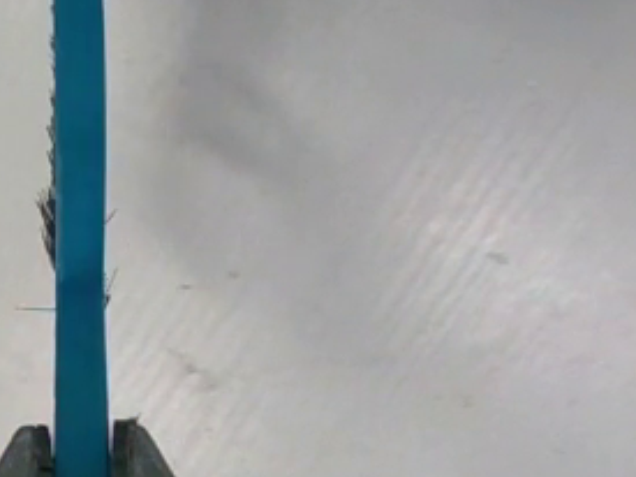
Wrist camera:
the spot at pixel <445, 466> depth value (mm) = 339
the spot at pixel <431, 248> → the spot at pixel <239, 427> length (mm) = 86
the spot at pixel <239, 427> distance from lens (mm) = 339
